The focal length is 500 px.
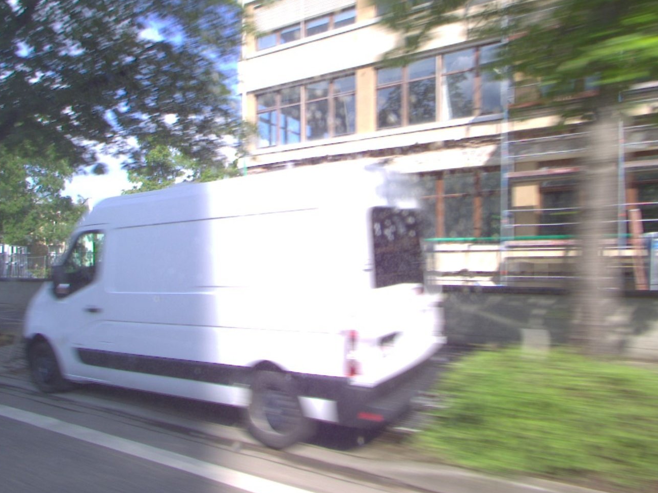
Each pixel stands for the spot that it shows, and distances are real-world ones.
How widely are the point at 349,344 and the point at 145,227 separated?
2.44 m

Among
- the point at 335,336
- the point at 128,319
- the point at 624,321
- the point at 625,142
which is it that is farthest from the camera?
the point at 625,142

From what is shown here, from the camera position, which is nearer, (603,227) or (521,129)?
(521,129)

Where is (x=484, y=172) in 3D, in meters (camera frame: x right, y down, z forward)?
(4.78, -2.19, 15.74)

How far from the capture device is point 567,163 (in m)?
16.3

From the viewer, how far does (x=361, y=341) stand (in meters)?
5.27

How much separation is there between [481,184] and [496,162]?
247 cm

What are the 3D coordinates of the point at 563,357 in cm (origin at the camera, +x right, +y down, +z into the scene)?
(235, 108, 507)

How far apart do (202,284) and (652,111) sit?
13.3 feet

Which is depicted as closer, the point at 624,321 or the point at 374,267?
the point at 374,267

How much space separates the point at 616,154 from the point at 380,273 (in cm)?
1292

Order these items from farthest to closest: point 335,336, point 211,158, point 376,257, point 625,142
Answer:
point 625,142, point 211,158, point 376,257, point 335,336

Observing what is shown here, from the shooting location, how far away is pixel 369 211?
18.9 feet

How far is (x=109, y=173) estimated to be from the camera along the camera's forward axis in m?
12.8

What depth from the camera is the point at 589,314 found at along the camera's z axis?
24.8 ft

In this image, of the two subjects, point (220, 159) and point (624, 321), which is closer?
point (624, 321)

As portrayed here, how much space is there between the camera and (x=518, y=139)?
4.39 metres

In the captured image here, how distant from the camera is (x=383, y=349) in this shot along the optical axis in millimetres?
5690

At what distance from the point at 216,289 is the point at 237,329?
446mm

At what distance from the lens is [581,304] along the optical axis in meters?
7.61

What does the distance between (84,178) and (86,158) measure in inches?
167

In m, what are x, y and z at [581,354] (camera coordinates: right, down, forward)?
(3.80, 1.57, 7.62)

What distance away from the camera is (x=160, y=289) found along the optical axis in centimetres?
509
